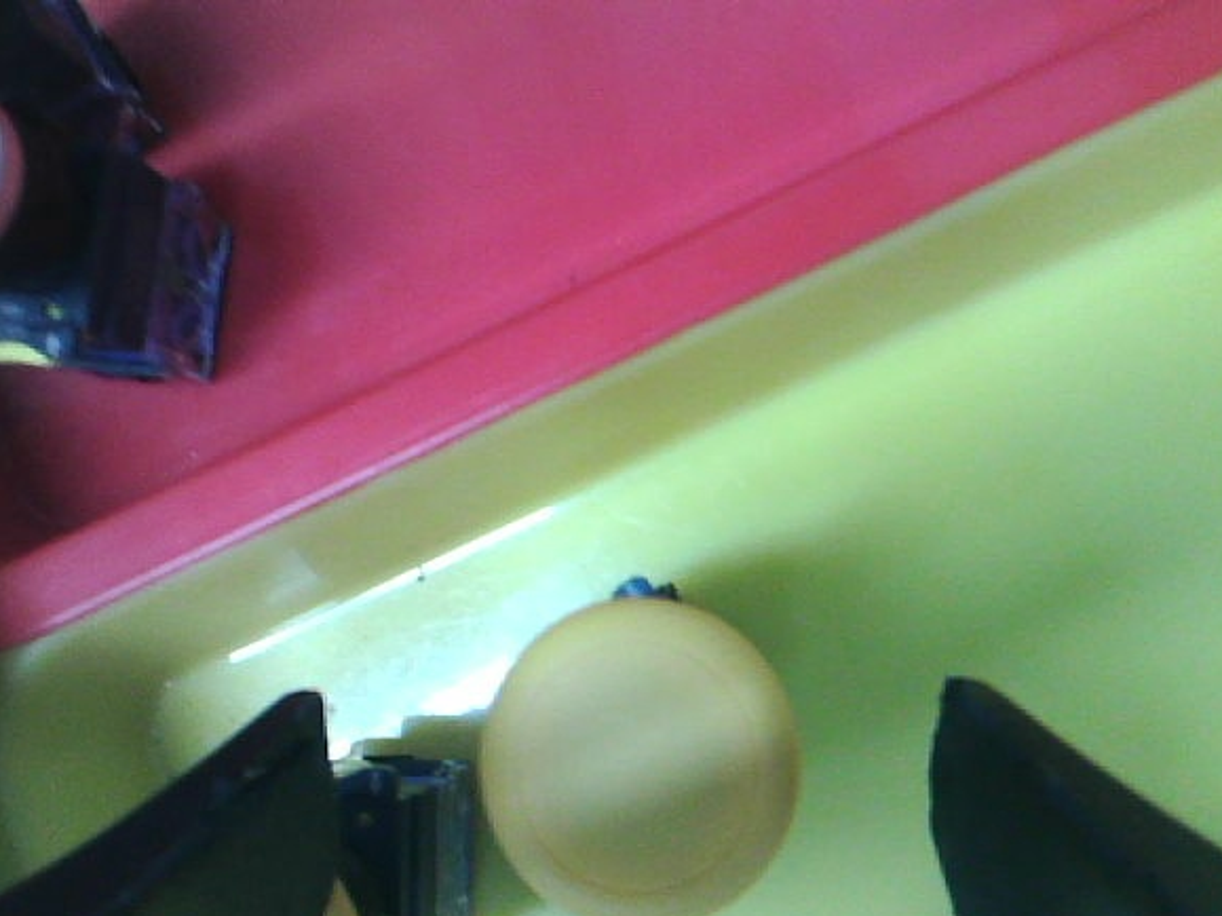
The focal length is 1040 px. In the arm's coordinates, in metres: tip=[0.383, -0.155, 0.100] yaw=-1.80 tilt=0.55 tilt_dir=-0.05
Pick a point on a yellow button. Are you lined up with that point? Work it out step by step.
Yellow button: at (640, 760)
Going straight down, the gripper lands at: (661, 764)
Gap right in the picture ≈ -0.002 m
Gap up in the picture ≈ 0.001 m
Picture right, in the arm's axes = (cos(yaw), sin(yaw)) = (cos(-1.80), sin(-1.80)) = (-0.227, -0.974)
Picture up, in the arm's axes = (-sin(yaw), cos(yaw)) = (0.974, -0.227)
Move = gap right × picture right + gap up × picture up = -0.002 × (-0.227, -0.974) + 0.001 × (0.974, -0.227) = (0.001, 0.002) m
New position = tip + move = (0.383, -0.155) + (0.001, 0.002) = (0.384, -0.153) m
Distance to move = √(0.001² + 0.002²) = 0.002 m
Lined up (within 0.02 m)? 0.002 < 0.02, so yes
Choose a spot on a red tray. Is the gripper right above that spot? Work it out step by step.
Red tray: at (484, 199)
Going straight down, the gripper lands at: (661, 764)
Gap right in the picture ≈ -0.040 m
Gap up in the picture ≈ 0.106 m
Picture right, in the arm's axes = (cos(yaw), sin(yaw)) = (cos(-1.80), sin(-1.80)) = (-0.227, -0.974)
Picture up, in the arm's axes = (-sin(yaw), cos(yaw)) = (0.974, -0.227)
Move = gap right × picture right + gap up × picture up = -0.040 × (-0.227, -0.974) + 0.106 × (0.974, -0.227) = (0.112, 0.015) m
New position = tip + move = (0.383, -0.155) + (0.112, 0.015) = (0.495, -0.140) m
Distance to move = √(0.112² + 0.015²) = 0.113 m
Lined up (within 0.02 m)? 0.113 ≥ 0.02, so no
